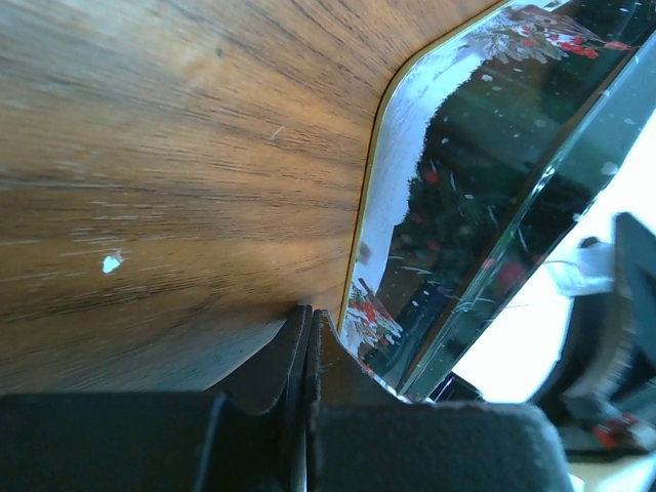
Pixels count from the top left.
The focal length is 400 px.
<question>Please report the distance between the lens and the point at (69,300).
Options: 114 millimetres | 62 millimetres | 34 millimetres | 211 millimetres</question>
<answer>62 millimetres</answer>
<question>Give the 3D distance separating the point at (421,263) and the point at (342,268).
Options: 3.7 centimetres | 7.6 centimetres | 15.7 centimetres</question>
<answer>3.7 centimetres</answer>
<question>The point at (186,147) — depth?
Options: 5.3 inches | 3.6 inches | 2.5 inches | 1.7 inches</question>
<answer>2.5 inches</answer>
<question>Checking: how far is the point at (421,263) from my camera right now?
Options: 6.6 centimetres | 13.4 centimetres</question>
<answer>13.4 centimetres</answer>
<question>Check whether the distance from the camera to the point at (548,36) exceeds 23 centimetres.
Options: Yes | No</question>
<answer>No</answer>
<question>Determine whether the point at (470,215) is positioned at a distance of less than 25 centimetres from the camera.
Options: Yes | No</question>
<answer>Yes</answer>
